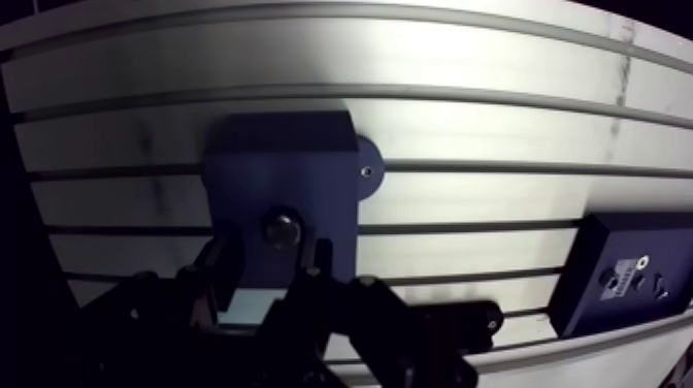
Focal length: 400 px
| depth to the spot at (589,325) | 33 cm |
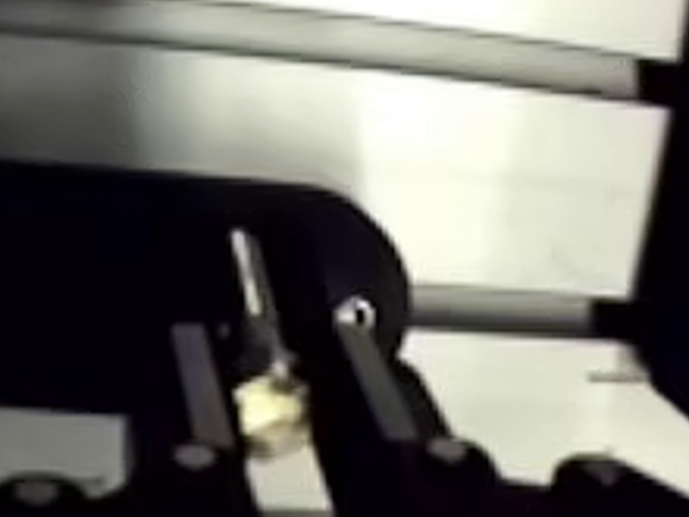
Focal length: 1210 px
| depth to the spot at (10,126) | 21 cm |
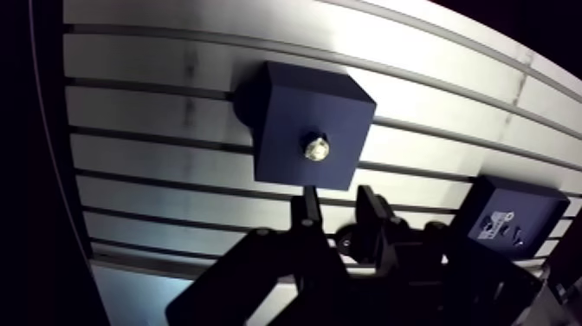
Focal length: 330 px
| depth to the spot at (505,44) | 27 cm |
